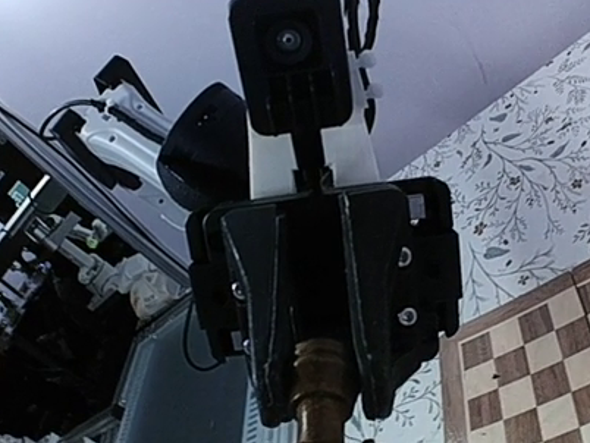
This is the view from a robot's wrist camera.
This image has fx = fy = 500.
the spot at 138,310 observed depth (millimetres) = 1181
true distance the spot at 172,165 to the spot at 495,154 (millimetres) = 499
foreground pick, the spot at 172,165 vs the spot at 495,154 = spot at 172,165
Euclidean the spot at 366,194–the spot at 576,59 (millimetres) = 638
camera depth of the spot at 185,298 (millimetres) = 1076
